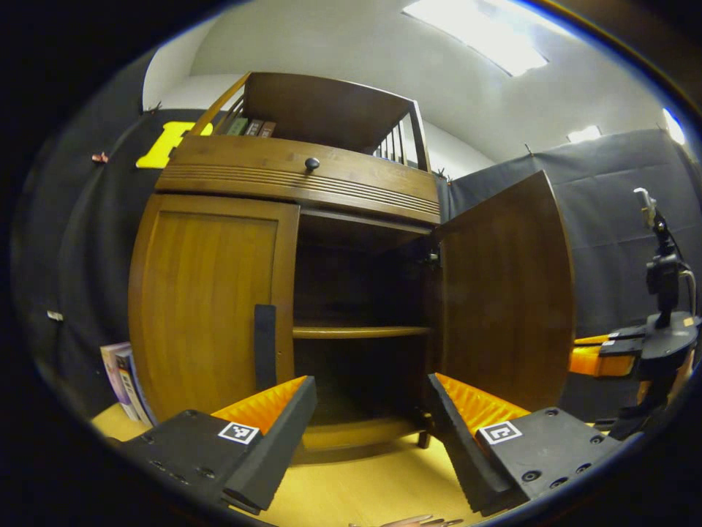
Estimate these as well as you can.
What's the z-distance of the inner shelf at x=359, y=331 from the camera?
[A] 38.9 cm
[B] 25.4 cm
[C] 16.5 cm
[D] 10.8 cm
[A]
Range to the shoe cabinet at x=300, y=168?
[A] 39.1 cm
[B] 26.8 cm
[A]
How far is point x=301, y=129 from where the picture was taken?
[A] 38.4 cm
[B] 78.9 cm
[B]
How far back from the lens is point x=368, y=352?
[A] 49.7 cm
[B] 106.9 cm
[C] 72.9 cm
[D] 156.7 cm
[C]
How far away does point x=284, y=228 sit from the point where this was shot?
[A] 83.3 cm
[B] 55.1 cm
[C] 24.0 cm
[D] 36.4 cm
[D]
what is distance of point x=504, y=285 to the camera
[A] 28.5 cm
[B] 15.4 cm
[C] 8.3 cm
[A]
